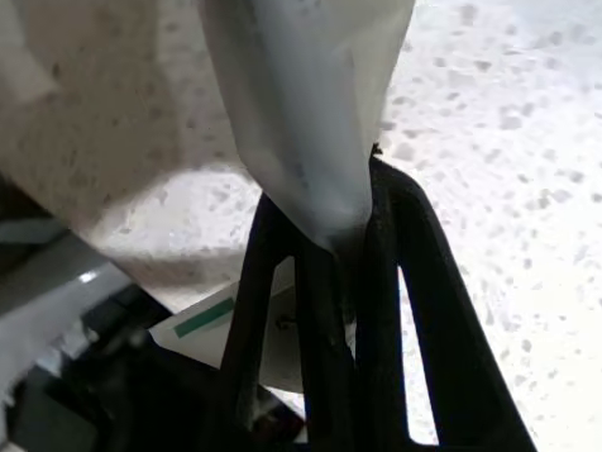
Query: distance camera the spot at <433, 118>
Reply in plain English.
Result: The range from the camera to the spot at <433, 118> is 8.2 inches.
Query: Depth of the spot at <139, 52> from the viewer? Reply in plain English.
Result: In this image, the depth of the spot at <139, 52> is roughly 7.5 inches.
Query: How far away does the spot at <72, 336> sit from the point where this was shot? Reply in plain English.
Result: The spot at <72, 336> has a depth from the camera of 39.3 inches.
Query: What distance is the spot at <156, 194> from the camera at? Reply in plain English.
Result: Looking through the camera, the spot at <156, 194> is about 8.1 inches away.
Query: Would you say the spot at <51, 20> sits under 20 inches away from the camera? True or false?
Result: True.
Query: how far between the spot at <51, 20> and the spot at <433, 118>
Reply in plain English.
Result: Measured in 3D, the distance from the spot at <51, 20> to the spot at <433, 118> is 3.7 inches.
